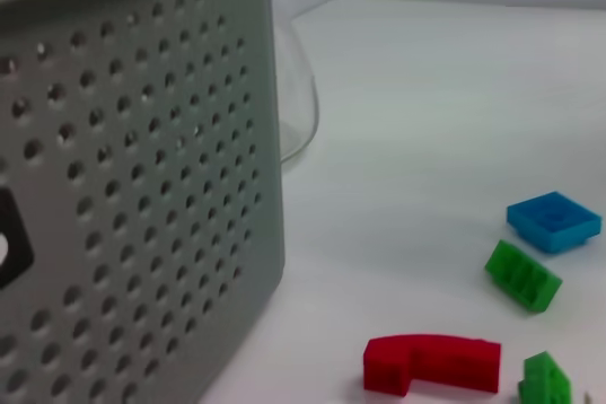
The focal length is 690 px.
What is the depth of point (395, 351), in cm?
24.7
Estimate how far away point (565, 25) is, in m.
0.693
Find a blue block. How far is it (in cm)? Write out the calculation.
Pixel: (555, 224)
Opposite edges: (520, 234), (589, 211)
Size in pixels = √((589 - 520)² + (234 - 211)²) = 73 px
Physical size ≈ 3.5 cm
Distance from the camera = focal length · physical size / size in pixels = 690 · 3.5 / 73 = 33.1 cm
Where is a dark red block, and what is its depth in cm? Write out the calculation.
Pixel: (455, 361)
Opposite edges: (365, 365), (499, 365)
Size in pixels = 499 - 365 = 134 px
Physical size ≈ 4.7 cm
Distance from the camera = focal length · physical size / size in pixels = 690 · 4.7 / 134 = 24.2 cm
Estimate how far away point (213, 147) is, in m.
0.226
